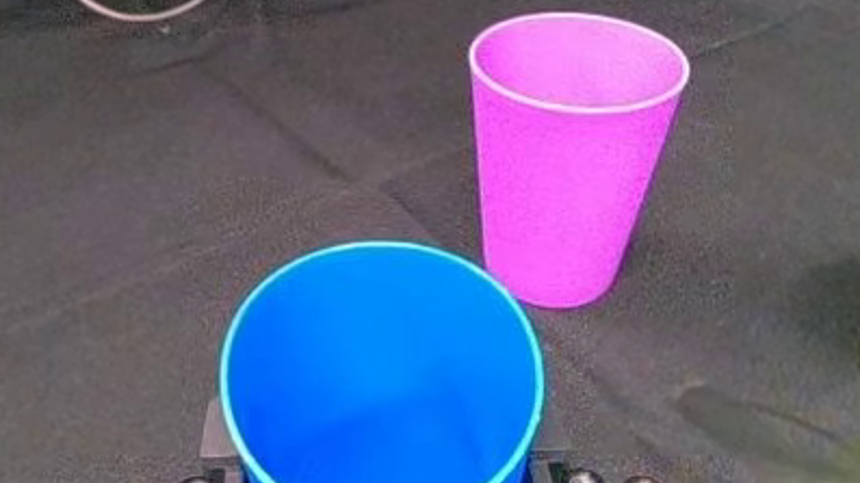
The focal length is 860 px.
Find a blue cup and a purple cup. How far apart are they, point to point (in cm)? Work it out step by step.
Blue cup: pixel (384, 371), depth: about 18.8 cm
Purple cup: pixel (575, 89), depth: about 28.9 cm
Offset across the image: about 10.0 cm
Depth offset = 28.9 - 18.8 = 10.1 cm
Total distance = sqrt(offset across the image^2 + depth offset^2) = sqrt(10.0^2 + 10.1^2) = 14.2 cm
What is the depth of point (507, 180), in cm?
25.7
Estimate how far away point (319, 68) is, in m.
0.43
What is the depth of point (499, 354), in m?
0.17
